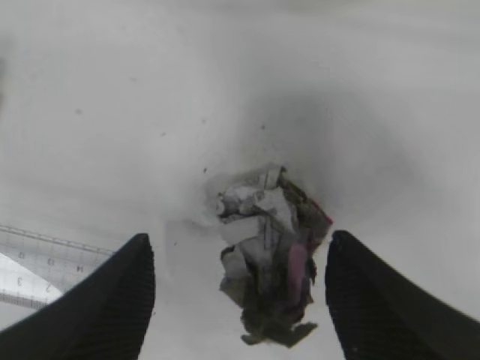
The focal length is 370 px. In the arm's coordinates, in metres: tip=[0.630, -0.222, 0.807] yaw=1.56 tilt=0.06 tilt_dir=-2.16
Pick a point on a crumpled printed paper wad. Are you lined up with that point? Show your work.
Crumpled printed paper wad: at (266, 251)
Going straight down, the gripper lands at: (237, 242)
Offset right in the image ≈ 0.009 m
Offset up in the image ≈ 0.007 m (measured in the arm's xy plane; from this camera angle, the point appears below the landing spot)
Image right, in the arm's axes = (cos(yaw), sin(yaw)) = (cos(1.56), sin(1.56)) = (0.011, 1.000)
Image up, in the arm's axes = (-sin(yaw), cos(yaw)) = (-1.000, 0.011)
Move = offset right × image right + offset up × image up = 0.009 × (0.011, 1.000) + 0.007 × (-1.000, 0.011) = (-0.007, 0.009) m
Target = tip + move = (0.630, -0.222) + (-0.007, 0.009) = (0.623, -0.213) m
Length of the move = √((-0.007)² + 0.009²) = 0.011 m
Lined up (within 0.02 m)? 0.011 < 0.02, so yes
